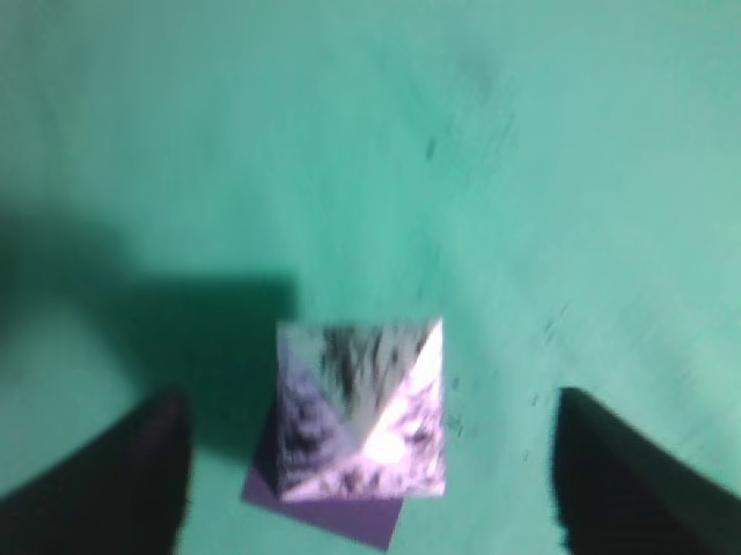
Input: Quick check: width of the square pyramid?
A) 0.054 metres B) 0.032 metres
Output: A)
Input: From where this photo was taken, how far away is the square pyramid?
A) 0.260 metres B) 0.178 metres C) 0.379 metres D) 0.122 metres
Output: B)
